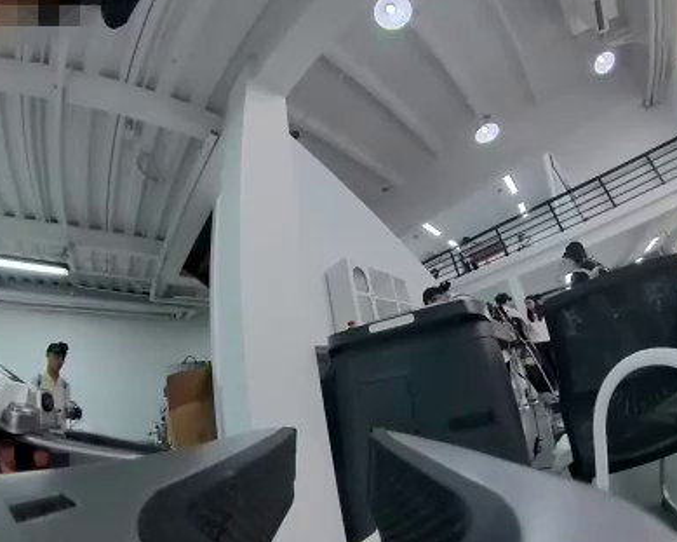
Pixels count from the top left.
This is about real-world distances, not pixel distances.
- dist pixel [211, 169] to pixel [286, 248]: 1.26 metres
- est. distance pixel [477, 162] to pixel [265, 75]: 5.64 metres
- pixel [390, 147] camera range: 5.74 metres
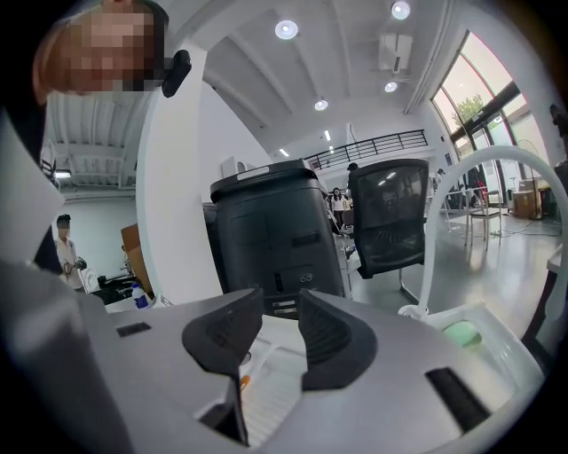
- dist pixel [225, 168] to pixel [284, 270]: 1.85 metres
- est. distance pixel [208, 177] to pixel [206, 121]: 1.04 metres
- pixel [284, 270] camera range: 0.54 metres
